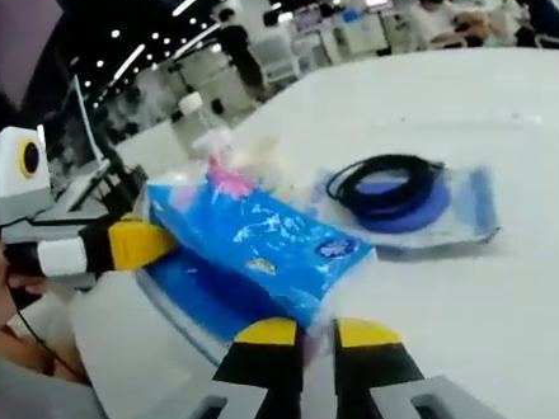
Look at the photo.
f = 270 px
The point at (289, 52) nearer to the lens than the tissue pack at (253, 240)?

No

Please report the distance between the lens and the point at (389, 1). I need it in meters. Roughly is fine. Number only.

2.15

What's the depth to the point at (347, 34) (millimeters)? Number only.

3742

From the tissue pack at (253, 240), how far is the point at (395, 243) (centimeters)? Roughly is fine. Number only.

14

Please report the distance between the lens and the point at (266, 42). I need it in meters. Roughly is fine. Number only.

2.45

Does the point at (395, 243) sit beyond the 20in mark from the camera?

No

